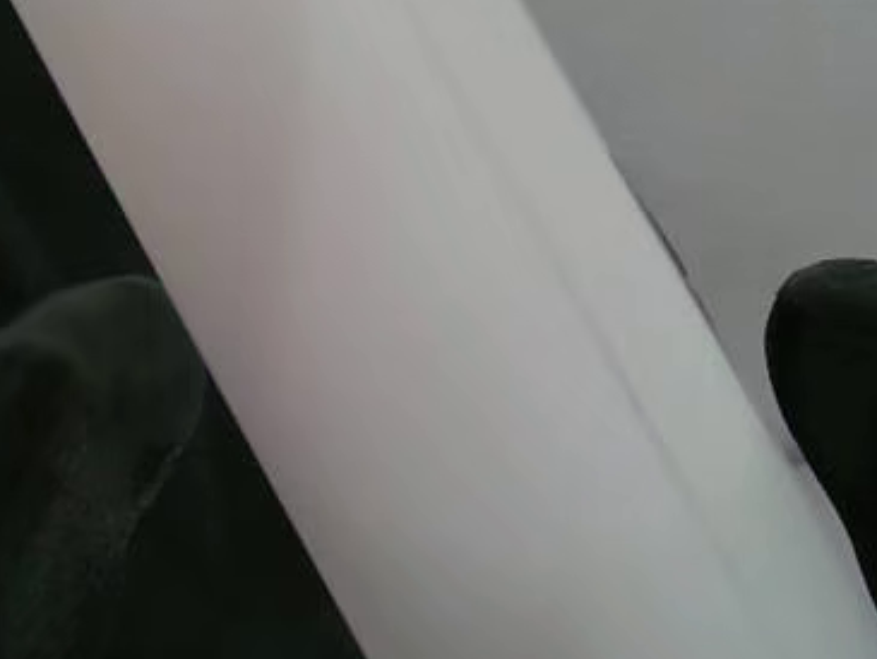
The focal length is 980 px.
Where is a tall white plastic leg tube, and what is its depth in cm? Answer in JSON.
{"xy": [616, 628], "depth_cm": 6.8}
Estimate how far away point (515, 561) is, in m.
0.07
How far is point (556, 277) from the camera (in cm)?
7.2
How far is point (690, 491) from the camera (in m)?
0.07
